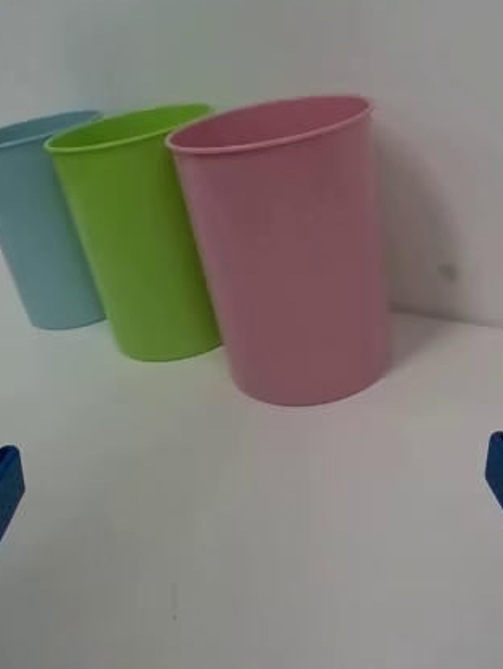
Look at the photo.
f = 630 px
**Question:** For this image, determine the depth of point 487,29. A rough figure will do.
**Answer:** Estimated at 45 cm.

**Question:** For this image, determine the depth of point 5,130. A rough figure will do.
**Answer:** Estimated at 75 cm.

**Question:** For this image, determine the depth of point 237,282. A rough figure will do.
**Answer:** Estimated at 48 cm.

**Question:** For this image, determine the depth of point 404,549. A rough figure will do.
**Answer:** Estimated at 39 cm.

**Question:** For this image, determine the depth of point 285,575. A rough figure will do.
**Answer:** Estimated at 39 cm.

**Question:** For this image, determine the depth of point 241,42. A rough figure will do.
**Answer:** Estimated at 59 cm.

